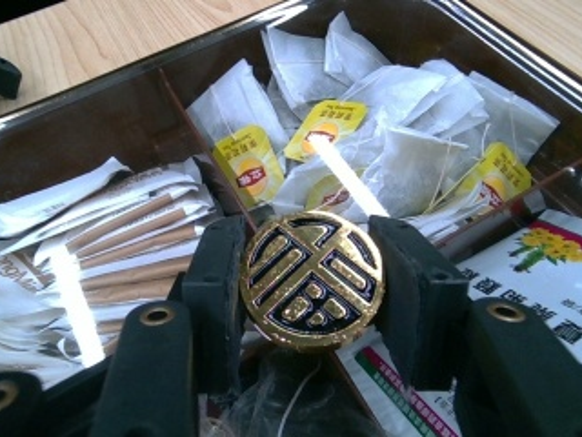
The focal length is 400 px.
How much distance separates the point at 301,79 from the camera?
17.5cm

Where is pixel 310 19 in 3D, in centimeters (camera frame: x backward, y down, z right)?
(-18.7, -9.4, 0.9)

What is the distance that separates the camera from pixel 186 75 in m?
0.174

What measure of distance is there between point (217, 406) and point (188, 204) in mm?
77

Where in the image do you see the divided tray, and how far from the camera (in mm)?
(24, 128), 153 mm

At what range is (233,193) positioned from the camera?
13.9 centimetres

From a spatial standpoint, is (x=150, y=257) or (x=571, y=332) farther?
(x=150, y=257)

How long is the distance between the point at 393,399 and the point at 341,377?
0.028 metres

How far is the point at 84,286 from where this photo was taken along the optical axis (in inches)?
5.13

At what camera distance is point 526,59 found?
0.155 m

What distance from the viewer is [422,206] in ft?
0.491

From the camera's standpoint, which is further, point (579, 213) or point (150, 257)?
point (579, 213)

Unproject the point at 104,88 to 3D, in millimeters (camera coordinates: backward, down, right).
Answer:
(-160, -54, -77)

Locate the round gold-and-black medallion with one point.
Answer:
(311, 279)

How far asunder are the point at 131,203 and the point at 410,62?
0.148 meters

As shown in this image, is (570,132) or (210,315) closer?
(210,315)

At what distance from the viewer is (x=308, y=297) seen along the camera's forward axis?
83 millimetres

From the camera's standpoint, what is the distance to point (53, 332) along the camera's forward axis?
0.115m

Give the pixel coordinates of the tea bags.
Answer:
[395, 137]

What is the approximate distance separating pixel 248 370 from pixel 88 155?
0.417ft
